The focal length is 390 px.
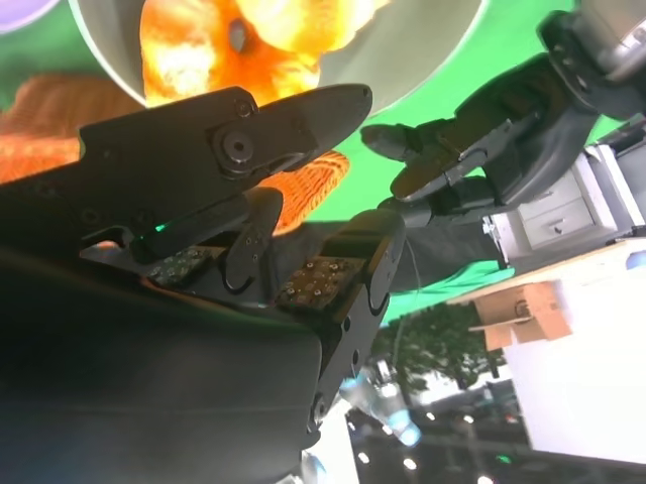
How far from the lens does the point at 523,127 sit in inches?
9.52

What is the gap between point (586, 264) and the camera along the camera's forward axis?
70.71 inches

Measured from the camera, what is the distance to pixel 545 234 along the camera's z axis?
6.668ft

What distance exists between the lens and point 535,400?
2.476 meters

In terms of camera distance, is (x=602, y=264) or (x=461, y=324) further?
(x=461, y=324)

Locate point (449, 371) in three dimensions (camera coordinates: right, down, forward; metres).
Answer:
(1.381, 1.478, 4.421)

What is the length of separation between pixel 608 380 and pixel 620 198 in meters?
1.030

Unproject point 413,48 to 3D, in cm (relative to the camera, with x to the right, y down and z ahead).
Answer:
(5.6, -12.5, 25.5)

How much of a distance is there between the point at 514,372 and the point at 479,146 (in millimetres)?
2778

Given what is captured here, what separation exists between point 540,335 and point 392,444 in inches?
148.11

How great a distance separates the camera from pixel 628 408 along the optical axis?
2015mm

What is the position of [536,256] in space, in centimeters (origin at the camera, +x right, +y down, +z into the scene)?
(111.4, 8.4, 208.1)

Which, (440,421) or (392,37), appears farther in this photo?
(440,421)

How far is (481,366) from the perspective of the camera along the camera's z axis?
4434mm

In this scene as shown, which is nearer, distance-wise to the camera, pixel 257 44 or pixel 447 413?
pixel 257 44

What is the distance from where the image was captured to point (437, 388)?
14.644 feet

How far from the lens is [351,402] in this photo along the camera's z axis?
163.0 centimetres

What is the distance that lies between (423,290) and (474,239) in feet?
0.831

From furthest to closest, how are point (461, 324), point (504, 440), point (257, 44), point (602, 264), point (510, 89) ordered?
point (504, 440), point (461, 324), point (602, 264), point (510, 89), point (257, 44)

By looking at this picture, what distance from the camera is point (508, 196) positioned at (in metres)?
0.262

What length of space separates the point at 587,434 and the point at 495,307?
88.2cm

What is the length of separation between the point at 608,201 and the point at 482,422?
425.8 cm

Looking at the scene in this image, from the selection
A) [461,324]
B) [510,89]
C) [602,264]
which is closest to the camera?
[510,89]
